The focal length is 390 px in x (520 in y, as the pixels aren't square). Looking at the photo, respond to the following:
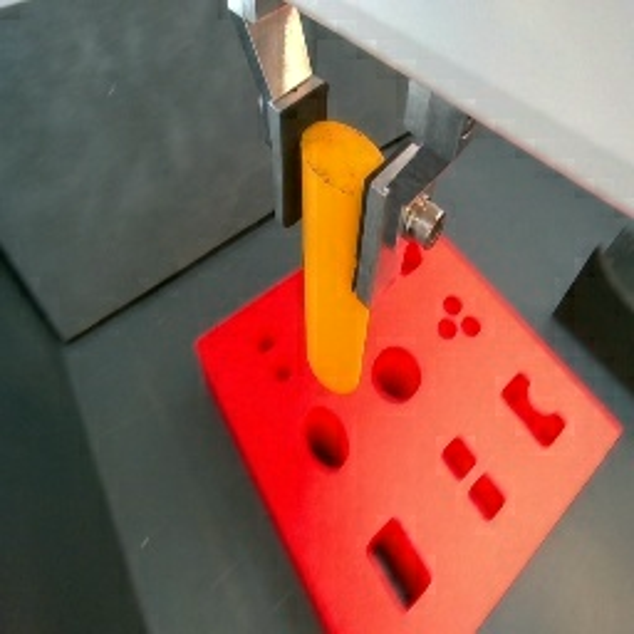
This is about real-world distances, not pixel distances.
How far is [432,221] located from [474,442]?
203 mm

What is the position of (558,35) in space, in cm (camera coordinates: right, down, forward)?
(3.8, -3.2, 5.9)

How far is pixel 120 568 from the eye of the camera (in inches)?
10.56

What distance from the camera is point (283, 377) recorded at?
31.2 centimetres

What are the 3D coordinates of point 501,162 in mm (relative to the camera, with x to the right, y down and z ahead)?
(248, -153, 498)

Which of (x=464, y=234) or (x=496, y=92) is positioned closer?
(x=496, y=92)

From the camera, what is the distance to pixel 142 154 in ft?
1.21

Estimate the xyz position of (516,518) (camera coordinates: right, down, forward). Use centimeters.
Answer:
(13.4, 9.7, 24.9)

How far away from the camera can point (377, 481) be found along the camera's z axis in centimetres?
25.9

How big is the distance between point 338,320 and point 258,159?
0.982 feet

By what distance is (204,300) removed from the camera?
38.7 cm

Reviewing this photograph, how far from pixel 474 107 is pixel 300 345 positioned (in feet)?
0.82

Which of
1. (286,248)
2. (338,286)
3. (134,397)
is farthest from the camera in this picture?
(286,248)

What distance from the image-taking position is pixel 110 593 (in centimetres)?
24.7

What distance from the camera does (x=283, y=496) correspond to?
0.835 ft

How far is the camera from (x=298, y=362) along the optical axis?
0.30m

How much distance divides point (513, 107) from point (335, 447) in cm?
25.4

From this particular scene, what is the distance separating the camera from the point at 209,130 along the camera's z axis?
15.58 inches

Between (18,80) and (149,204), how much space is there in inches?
4.82

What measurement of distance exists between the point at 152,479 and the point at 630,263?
19.14 inches

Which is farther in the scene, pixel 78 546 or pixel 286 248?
pixel 286 248

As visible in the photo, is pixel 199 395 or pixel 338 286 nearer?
pixel 338 286

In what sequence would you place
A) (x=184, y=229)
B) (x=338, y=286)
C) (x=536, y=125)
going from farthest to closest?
1. (x=184, y=229)
2. (x=338, y=286)
3. (x=536, y=125)
